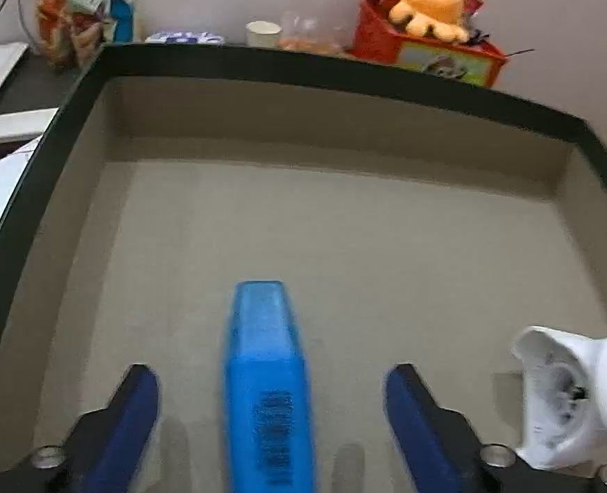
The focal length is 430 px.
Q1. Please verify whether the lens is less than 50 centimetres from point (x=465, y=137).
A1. yes

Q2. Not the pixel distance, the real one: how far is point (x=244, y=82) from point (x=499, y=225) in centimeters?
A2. roughly 15.7 centimetres

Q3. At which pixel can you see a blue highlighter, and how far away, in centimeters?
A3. (x=271, y=442), 11.7 centimetres

